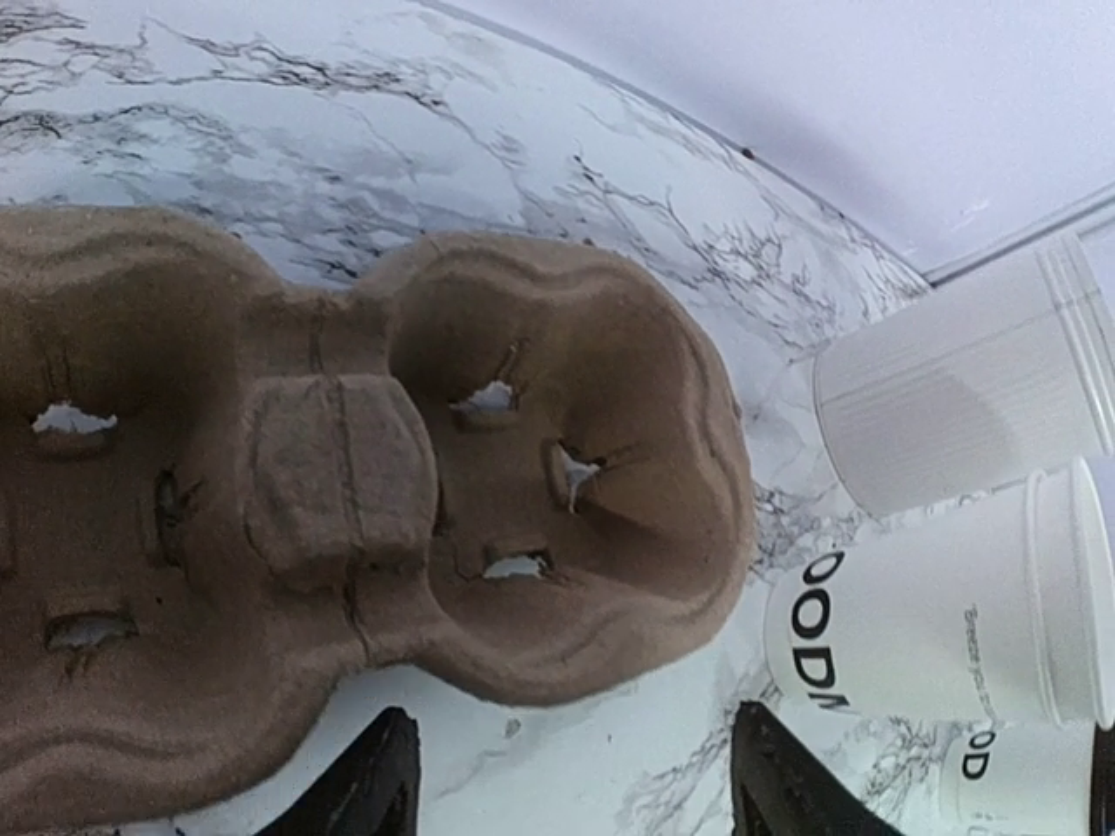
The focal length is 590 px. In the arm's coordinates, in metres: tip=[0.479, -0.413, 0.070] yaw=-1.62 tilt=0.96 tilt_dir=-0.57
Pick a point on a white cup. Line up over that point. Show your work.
White cup: pixel (973, 613)
Going straight down, the gripper lands at: (443, 704)
Gap right in the image ≈ 0.119 m
Gap up in the image ≈ 0.015 m
Image right, in the arm's axes = (cos(yaw), sin(yaw)) = (cos(-1.62), sin(-1.62)) = (-0.049, -0.999)
Image up, in the arm's axes = (-sin(yaw), cos(yaw)) = (0.999, -0.049)
Move = gap right · image right + gap up · image up = 0.119 · (-0.049, -0.999) + 0.015 · (0.999, -0.049) = (0.009, -0.120) m
Goal = tip + move = (0.479, -0.413) + (0.009, -0.120) = (0.488, -0.533) m
Distance to move = √(0.009² + (-0.120)²) = 0.120 m
Lined up to begin with (within 0.02 m)? 0.120 ≥ 0.02, so no
